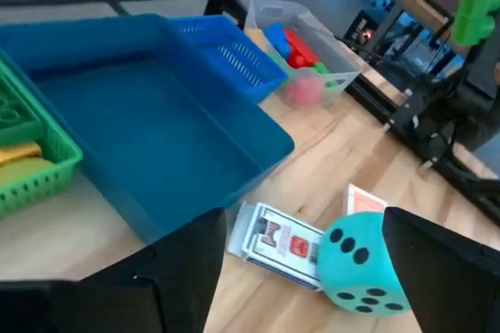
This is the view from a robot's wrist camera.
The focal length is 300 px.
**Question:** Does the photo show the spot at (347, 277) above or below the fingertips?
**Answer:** Below

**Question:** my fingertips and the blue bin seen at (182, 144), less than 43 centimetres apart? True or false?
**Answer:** True

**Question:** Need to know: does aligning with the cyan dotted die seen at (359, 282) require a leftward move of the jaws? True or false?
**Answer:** False

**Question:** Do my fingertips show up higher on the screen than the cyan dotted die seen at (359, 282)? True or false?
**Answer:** True

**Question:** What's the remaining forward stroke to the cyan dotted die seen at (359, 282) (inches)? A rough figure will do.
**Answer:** 5

